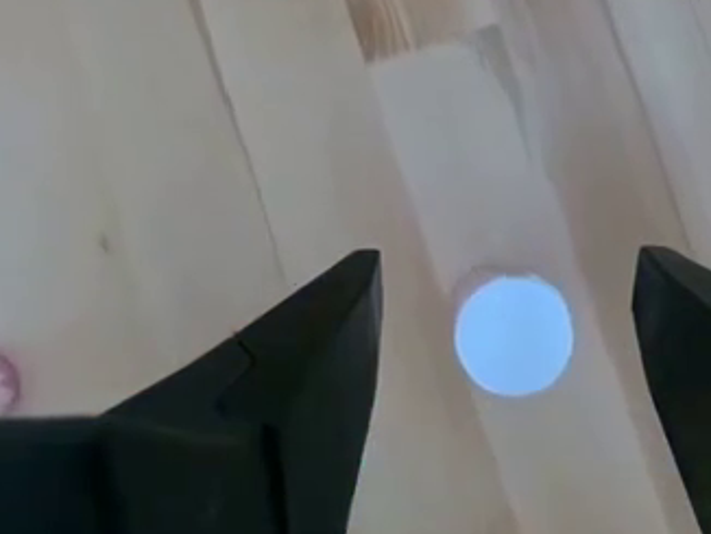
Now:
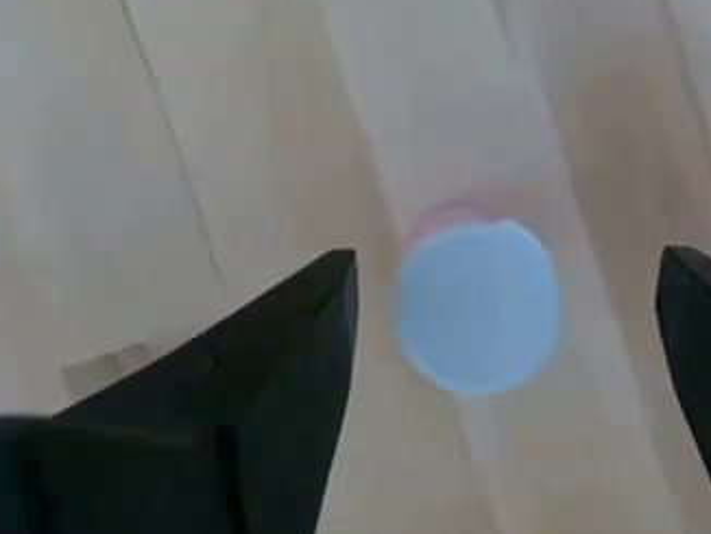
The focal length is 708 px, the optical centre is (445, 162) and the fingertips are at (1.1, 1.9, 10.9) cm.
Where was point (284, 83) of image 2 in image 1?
[353, 174]
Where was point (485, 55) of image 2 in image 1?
[505, 151]
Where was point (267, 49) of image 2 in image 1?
[340, 147]
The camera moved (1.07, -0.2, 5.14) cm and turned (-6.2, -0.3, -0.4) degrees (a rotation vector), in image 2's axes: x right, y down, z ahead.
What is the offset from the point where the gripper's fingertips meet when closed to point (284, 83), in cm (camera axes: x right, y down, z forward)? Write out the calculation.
Same point in image 1: (353, 174)
Lens distortion: small
Without the rotation = (353, 174) rotated by (6.2, 0.3, 0.4) degrees = (357, 97)
Shift in x = 357 − 284 = 73 px
Pixels from centre = 357 − 445 = -88 px
Depth = (focal length × move right − pixels from centre × move ahead) ÷ shift = (708 × 1.07 − (-88) × 5.14) ÷ 73 = (757.56 − (-452.32)) ÷ 73 = 1209.88 ÷ 73 = 16.6 cm
Right of the camera = (x − centre x) × depth ÷ focal length = (284 − 445) × 16.6 ÷ 708 = -3.8 cm
Down from the camera = (y − centre y) × depth ÷ focal length = (83 − 162) × 16.6 ÷ 708 = -1.9 cm
Offset = (right, down, depth) − fingertips = (-3.8, -1.9, 16.6) − (1.1, 1.9, 10.9) = (-4.9, -3.8, 5.7) cm
Between the fingers? no
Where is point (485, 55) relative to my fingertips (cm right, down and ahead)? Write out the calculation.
Same point in image 1: (505, 151)
Lens distortion: small
Without the rotation = (505, 151) rotated by (6.2, 0.3, 0.4) degrees = (510, 74)
Shift in x = 510 − 485 = 25 px
Pixels from centre = 510 − 445 = 65 px
Depth = (focal length × move right − pixels from centre × move ahead) ÷ shift = (708 × 1.07 − 65 × 5.14) ÷ 25 = (757.56 − 334.1) ÷ 25 = 423.46 ÷ 25 = 16.9 cm
Right of the camera = (x − centre x) × depth ÷ focal length = (485 − 445) × 16.9 ÷ 708 = 1.0 cm
Down from the camera = (y − centre y) × depth ÷ focal length = (55 − 162) × 16.9 ÷ 708 = -2.6 cm
Offset = (right, down, depth) − fingertips = (1.0, -2.6, 16.9) − (1.1, 1.9, 10.9) = (-0.1, -4.5, 6.0) cm
Between the fingers? no
